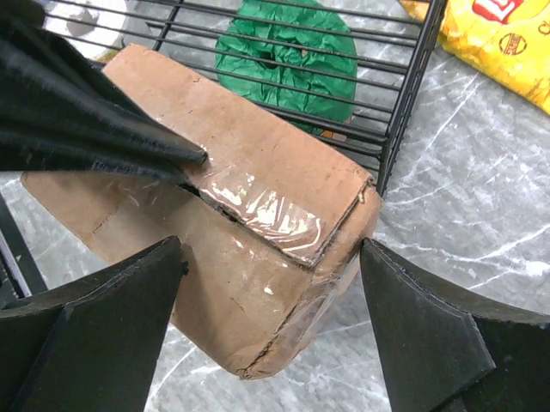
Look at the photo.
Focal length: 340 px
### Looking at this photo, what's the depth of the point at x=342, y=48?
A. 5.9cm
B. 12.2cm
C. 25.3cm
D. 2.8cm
C

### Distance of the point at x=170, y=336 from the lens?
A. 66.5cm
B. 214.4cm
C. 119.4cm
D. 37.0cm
D

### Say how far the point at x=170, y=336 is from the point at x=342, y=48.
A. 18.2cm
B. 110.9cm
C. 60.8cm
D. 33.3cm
D

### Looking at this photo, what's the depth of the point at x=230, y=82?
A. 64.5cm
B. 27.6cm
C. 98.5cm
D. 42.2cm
B

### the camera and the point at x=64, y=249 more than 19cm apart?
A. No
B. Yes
B

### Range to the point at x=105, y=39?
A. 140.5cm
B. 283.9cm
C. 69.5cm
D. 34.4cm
D

